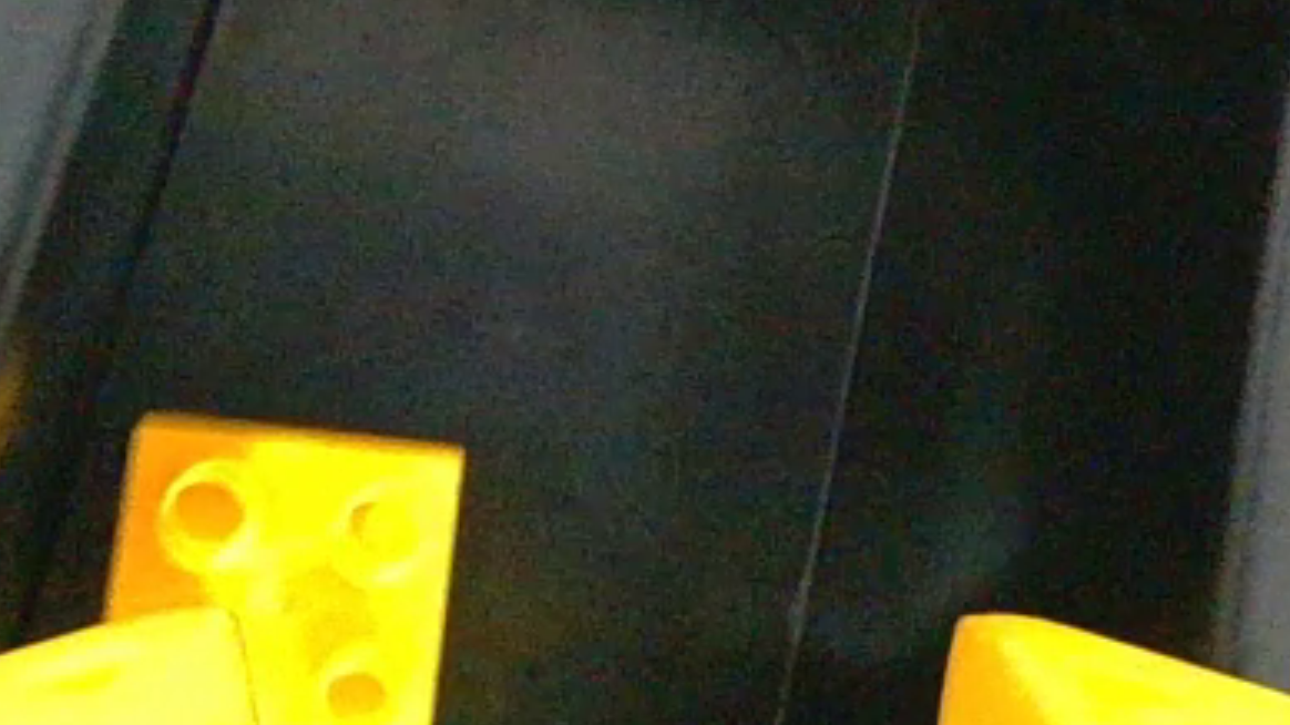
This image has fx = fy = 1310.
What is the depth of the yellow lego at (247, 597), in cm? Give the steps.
Actual span ~ 3.2 cm
Edges: (111, 582), (445, 621)
Span in pixels = sqrt((445 - 111)**2 + (621 - 582)**2) = 336 px
Depth = focal length * actual span / span in pixels = 1310 * 3.2 / 336 = 12.5 cm
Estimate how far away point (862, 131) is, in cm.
19.2
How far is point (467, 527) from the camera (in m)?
0.169
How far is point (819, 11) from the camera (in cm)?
19.2
